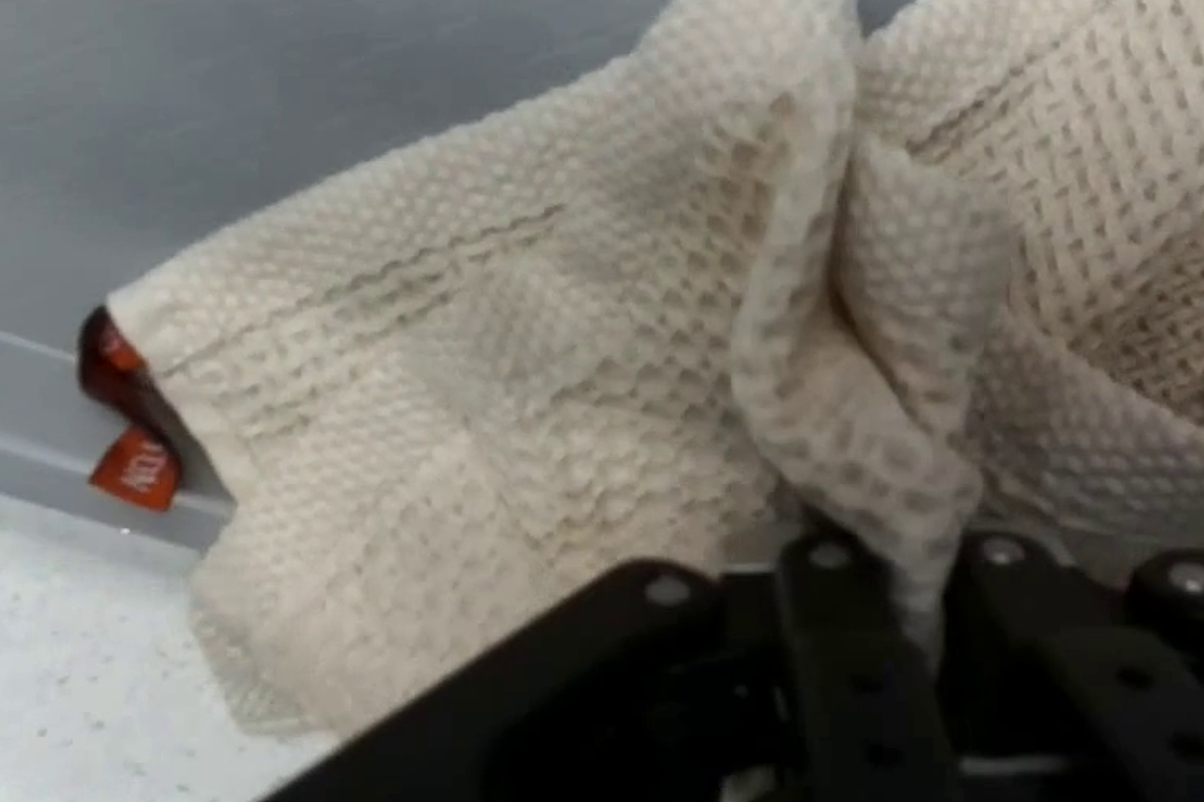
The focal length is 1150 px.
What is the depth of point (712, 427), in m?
0.145
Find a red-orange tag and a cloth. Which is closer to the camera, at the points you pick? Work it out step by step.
Red-orange tag: at (141, 469), depth ≈ 19.4 cm
Cloth: at (1132, 263), depth ≈ 15.7 cm
Depths: 15.7 < 19.4
Closer to the camera: cloth
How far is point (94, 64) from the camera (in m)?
0.170
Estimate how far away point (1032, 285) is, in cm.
15.8
